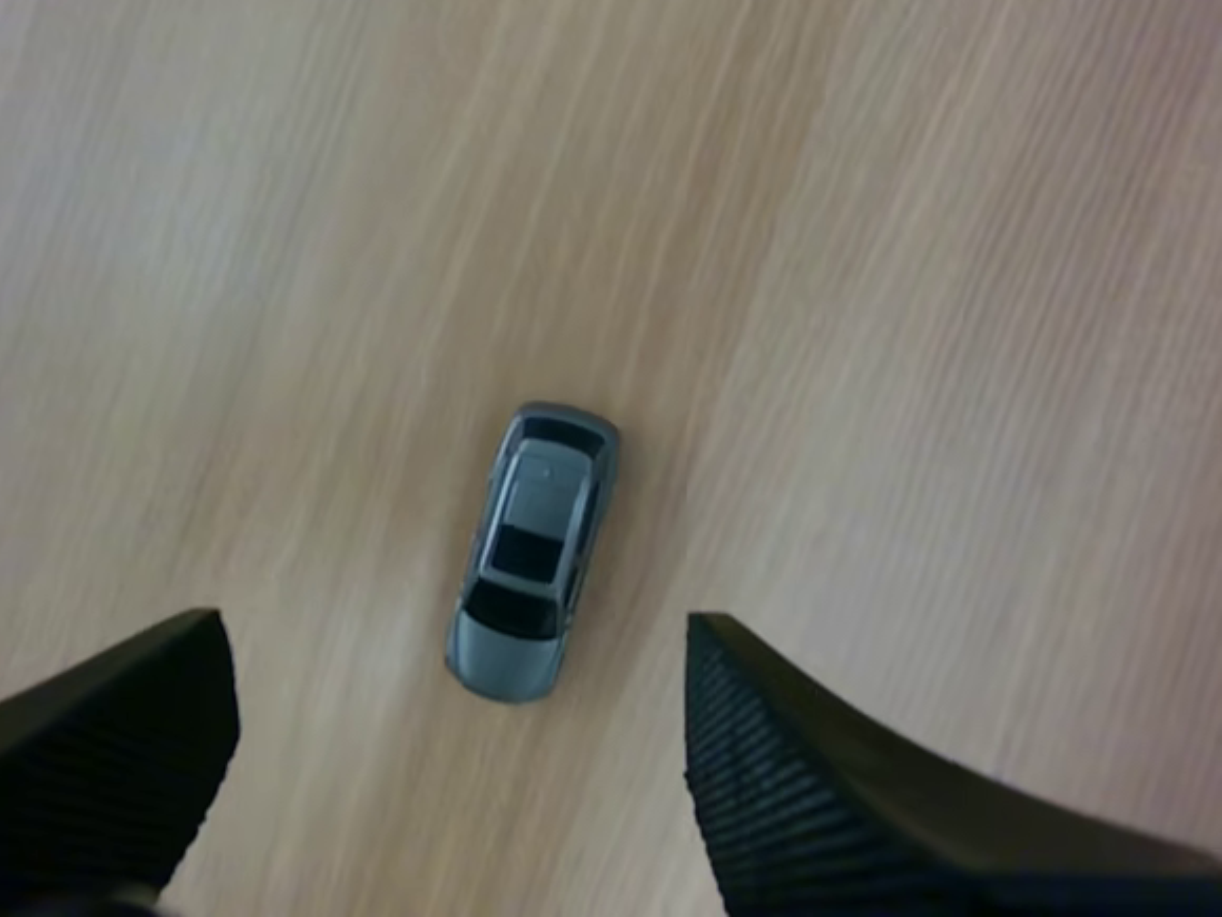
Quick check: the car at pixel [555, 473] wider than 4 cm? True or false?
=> False
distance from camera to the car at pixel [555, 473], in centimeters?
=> Approximately 17.5 cm
